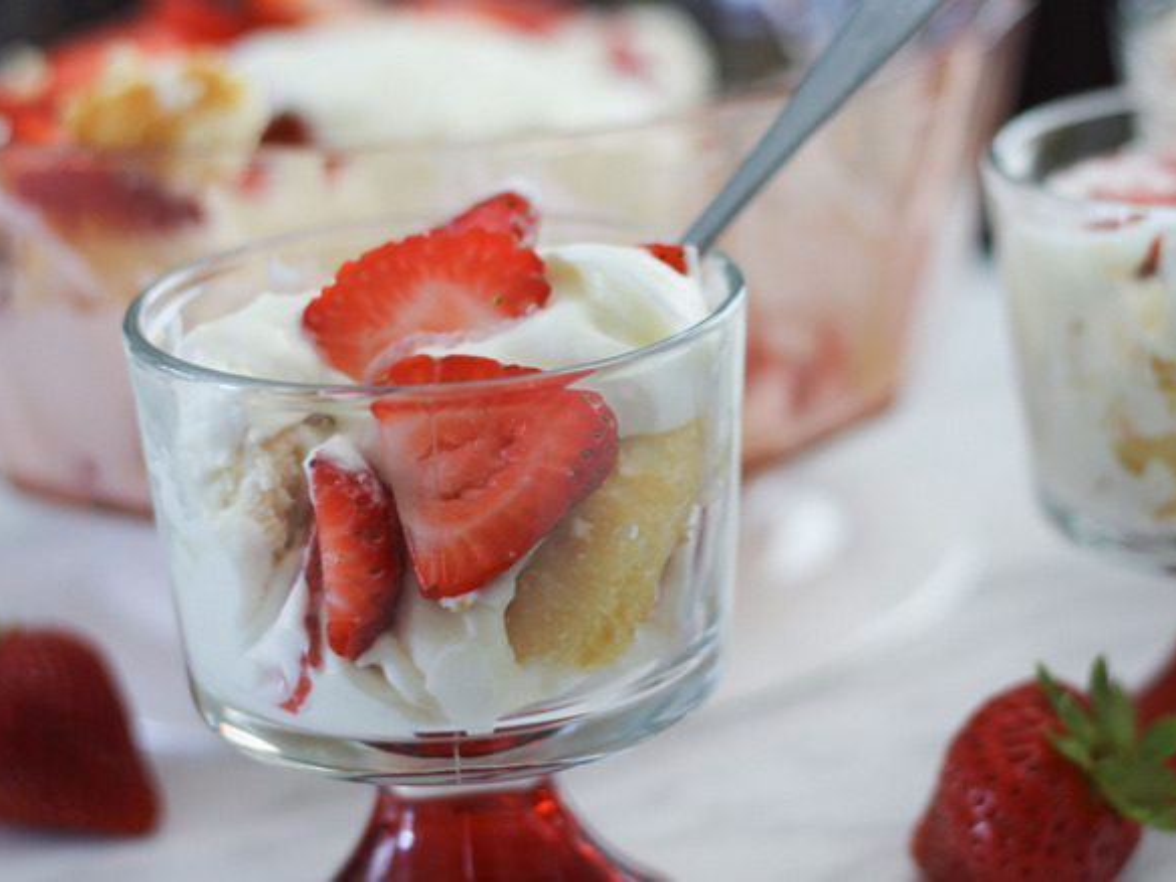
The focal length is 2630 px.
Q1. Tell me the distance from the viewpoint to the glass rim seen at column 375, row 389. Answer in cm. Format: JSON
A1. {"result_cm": 33.8}

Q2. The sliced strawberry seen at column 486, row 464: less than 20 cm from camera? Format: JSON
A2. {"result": false}

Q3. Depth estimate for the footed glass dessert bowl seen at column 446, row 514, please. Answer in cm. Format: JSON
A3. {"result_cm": 34.2}

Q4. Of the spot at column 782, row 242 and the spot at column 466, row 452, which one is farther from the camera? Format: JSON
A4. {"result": "spot at column 782, row 242"}

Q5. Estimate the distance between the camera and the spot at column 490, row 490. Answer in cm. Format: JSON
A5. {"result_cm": 34.1}

